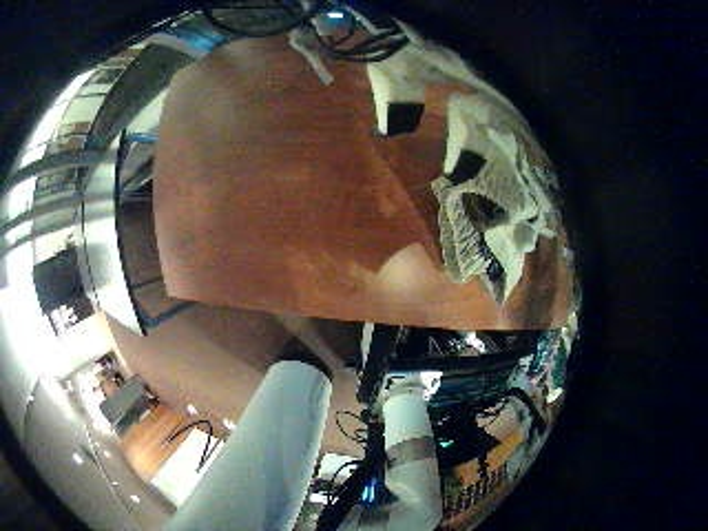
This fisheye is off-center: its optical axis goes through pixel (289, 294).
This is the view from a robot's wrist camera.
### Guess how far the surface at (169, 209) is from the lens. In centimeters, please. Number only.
24.6

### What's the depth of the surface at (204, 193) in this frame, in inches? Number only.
8.5

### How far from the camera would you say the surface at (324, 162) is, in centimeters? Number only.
15.8

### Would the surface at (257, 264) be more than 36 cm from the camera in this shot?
no

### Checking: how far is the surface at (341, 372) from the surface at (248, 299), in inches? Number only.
45.3

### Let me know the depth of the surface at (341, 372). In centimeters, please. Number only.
113.5

